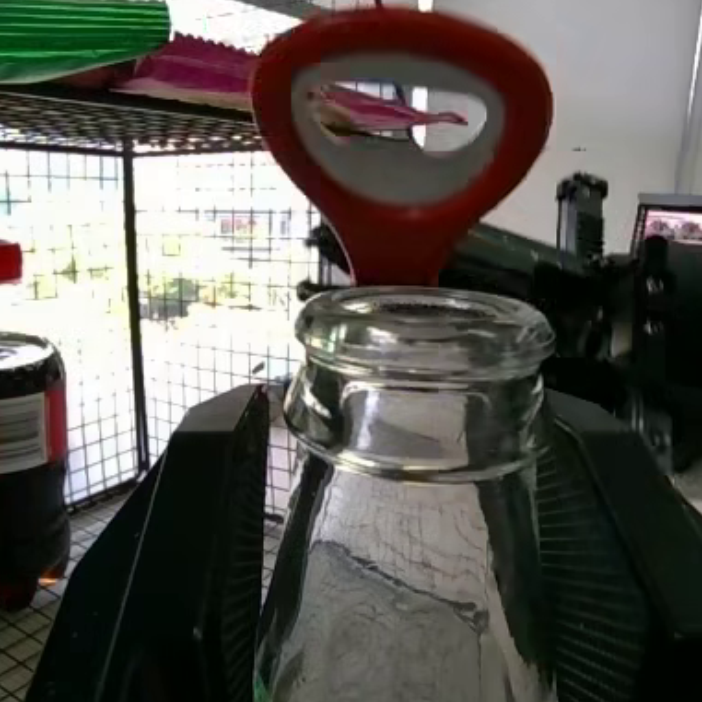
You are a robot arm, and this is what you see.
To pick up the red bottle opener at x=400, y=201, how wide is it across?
3.3 cm
